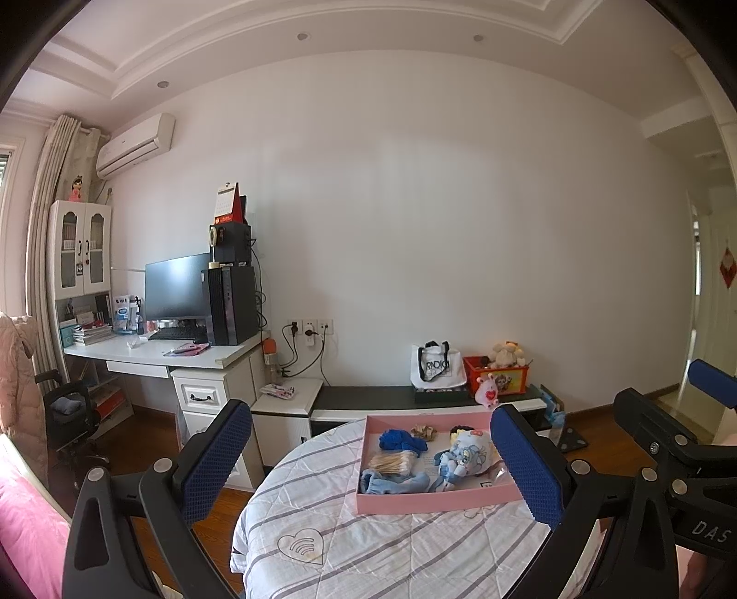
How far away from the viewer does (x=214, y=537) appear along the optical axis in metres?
0.775

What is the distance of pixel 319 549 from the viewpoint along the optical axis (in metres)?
0.256

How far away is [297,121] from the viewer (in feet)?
4.046

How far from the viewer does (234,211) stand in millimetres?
1097

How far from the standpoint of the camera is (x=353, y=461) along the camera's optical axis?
1.440ft

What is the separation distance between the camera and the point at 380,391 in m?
1.431

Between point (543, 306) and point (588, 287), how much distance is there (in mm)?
366

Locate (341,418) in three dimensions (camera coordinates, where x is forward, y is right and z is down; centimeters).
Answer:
(115.8, -9.6, 41.2)

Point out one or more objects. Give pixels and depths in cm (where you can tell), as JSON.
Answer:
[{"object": "pink tray", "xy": [429, 503], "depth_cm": 30.9}, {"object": "white desk", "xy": [184, 360], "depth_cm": 95.8}, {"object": "low bench", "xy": [413, 405], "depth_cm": 127.1}, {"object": "striped quilted cover", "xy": [369, 544], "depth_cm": 26.5}, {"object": "light blue cloth", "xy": [392, 484]}, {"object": "scrunchie", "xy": [424, 431]}]

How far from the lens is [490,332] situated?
53.03 inches

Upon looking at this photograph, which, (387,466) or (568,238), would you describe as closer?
(387,466)

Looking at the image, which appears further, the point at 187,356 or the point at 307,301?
the point at 307,301

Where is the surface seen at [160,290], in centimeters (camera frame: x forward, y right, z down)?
(130.2, -115.2, -18.1)

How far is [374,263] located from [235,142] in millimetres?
1105

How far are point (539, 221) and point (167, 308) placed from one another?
6.838 feet

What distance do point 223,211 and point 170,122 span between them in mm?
1128

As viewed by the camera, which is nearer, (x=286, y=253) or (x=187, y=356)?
(x=187, y=356)

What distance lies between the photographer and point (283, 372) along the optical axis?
1.451 meters
